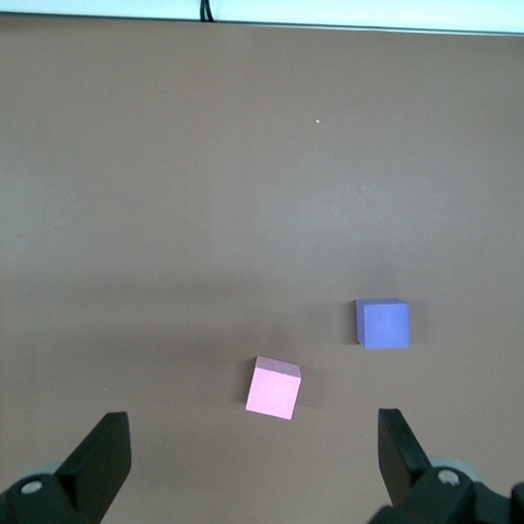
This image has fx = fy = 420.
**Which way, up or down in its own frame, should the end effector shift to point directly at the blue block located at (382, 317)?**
To aim directly at the blue block located at (382, 317), the end effector must shift, in its own frame, down.

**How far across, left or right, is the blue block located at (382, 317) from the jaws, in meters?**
0.148 m right or so.

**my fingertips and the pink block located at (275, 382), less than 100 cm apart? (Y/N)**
Y

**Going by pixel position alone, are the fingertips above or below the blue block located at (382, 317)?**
The fingertips appear below the blue block located at (382, 317) in the photo.

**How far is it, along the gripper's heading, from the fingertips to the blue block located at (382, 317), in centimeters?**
The blue block located at (382, 317) is 39.1 cm ahead.

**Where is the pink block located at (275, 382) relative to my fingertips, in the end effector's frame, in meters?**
In the gripper's frame, the offset from the fingertips to the pink block located at (275, 382) is 0.006 m right, 0.146 m down and 0.390 m forward.

